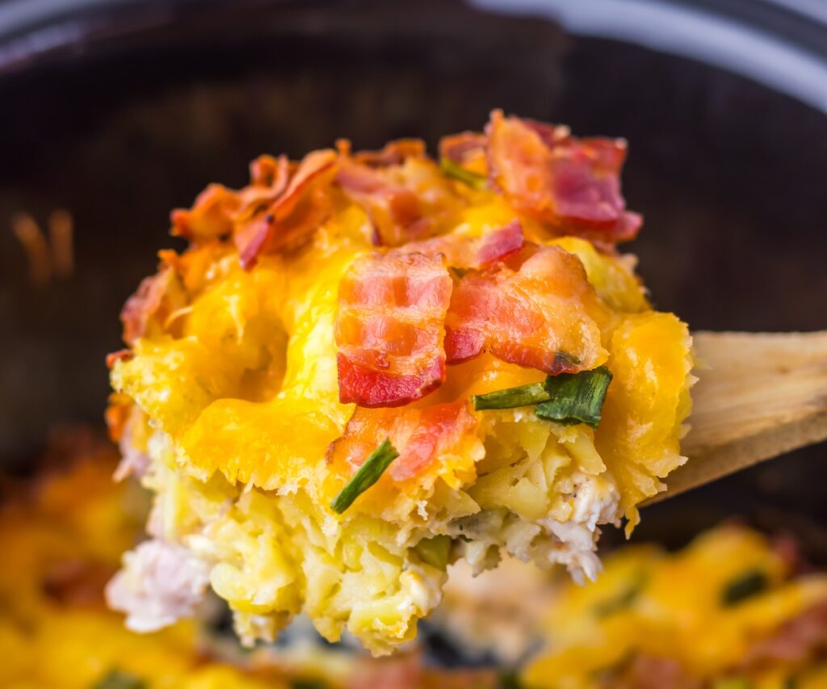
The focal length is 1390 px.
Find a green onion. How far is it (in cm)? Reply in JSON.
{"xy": [556, 397], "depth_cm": 19.8}
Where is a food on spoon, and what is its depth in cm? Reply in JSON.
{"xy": [393, 380], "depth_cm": 19.8}
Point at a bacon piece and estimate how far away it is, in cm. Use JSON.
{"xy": [527, 314], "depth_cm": 20.2}
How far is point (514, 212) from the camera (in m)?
0.228
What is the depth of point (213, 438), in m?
0.202
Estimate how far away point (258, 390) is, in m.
0.222
